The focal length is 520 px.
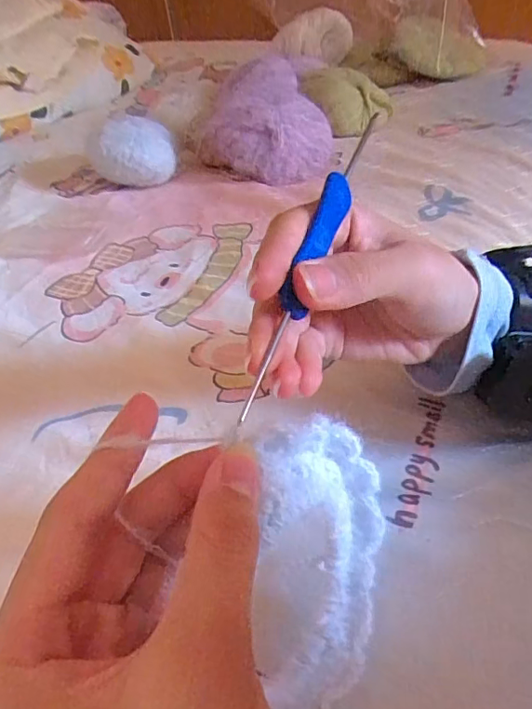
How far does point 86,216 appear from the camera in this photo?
47.2 centimetres

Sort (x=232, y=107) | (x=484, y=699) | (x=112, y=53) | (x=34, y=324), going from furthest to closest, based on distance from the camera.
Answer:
(x=112, y=53) > (x=232, y=107) > (x=34, y=324) > (x=484, y=699)

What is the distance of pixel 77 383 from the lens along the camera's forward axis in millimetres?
323

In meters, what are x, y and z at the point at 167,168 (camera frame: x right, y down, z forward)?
(-0.102, -0.192, 0.537)

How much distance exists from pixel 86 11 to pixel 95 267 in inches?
26.81

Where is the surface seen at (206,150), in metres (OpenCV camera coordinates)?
(-0.063, -0.213, 0.542)

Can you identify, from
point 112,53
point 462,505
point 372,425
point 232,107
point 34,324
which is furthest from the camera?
point 112,53

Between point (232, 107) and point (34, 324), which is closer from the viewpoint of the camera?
point (34, 324)

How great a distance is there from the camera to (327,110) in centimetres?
58.4

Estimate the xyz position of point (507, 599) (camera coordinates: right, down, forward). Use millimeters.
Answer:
(94, 96, 202)

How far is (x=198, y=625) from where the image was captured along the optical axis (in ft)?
0.362

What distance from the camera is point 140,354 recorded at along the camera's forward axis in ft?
1.107

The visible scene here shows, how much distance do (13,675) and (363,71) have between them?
718mm

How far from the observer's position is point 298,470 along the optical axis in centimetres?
16.2

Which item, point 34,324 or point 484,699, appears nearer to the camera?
point 484,699

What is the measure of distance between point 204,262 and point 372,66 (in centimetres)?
44.4

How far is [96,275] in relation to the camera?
42.1 cm

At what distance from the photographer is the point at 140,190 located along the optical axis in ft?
1.803

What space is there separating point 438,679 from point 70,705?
0.134 metres

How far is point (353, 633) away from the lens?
0.177 meters

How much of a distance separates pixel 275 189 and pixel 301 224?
35.3cm

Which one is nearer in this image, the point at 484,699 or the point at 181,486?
the point at 181,486

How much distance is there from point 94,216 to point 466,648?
43.2cm
